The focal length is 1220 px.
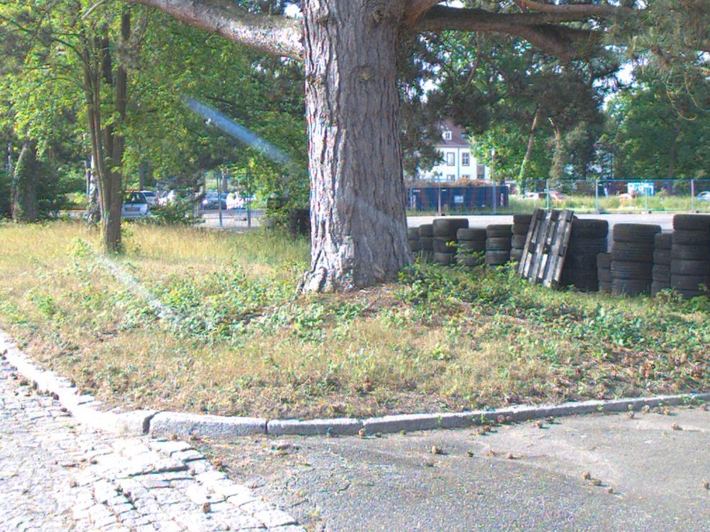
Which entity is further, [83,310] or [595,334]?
[83,310]

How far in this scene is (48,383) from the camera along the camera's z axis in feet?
32.7

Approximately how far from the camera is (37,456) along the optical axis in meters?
7.23

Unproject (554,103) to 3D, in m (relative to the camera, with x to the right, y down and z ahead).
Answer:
(2.94, -2.29, 18.03)

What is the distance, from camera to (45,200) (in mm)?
48490

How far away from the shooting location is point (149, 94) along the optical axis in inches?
888

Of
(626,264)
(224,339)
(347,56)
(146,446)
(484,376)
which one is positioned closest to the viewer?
(146,446)

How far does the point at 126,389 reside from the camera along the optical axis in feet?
28.1

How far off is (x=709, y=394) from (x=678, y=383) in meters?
0.22

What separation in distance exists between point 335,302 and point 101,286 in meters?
6.17

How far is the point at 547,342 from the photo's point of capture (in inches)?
371

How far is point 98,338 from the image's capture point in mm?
11254

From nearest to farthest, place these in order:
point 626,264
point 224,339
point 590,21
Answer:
point 224,339
point 590,21
point 626,264

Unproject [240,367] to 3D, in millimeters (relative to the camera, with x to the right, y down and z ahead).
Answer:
(-813, 686, 8760)

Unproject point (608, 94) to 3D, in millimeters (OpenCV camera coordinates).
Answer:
(3596, -2319, 17328)

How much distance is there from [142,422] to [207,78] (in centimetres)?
1799

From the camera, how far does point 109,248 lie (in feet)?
73.4

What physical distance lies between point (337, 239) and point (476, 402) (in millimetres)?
3654

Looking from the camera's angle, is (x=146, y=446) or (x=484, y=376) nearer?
(x=146, y=446)

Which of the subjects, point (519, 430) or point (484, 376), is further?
point (484, 376)

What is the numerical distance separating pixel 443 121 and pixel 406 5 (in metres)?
7.04

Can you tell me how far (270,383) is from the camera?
27.4ft

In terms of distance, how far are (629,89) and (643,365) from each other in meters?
8.40
